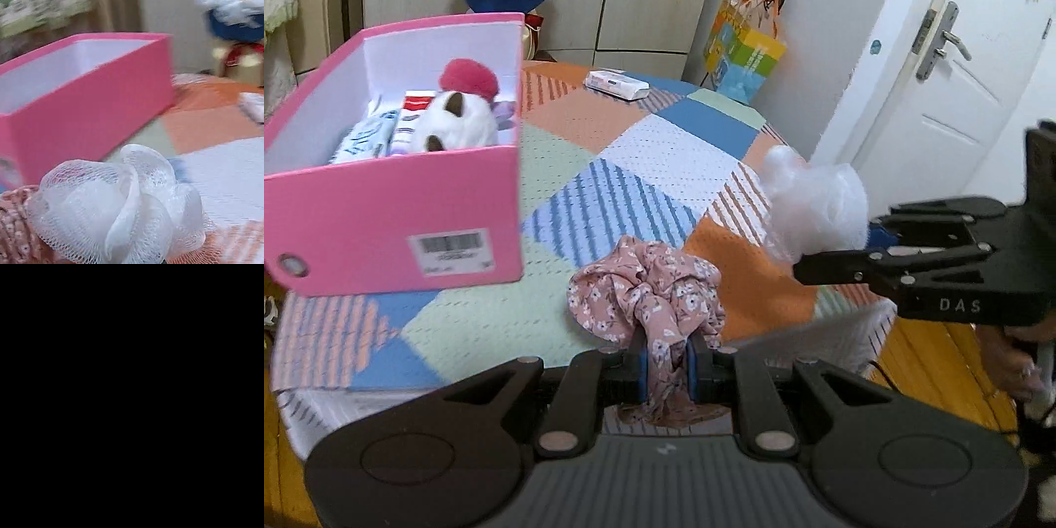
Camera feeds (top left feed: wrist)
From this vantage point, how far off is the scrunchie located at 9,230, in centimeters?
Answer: 19.3
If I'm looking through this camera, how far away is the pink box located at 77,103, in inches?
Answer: 12.9
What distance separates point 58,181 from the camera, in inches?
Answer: 4.9
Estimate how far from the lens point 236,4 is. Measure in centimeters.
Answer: 71.0
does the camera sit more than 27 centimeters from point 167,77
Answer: yep
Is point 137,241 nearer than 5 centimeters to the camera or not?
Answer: nope
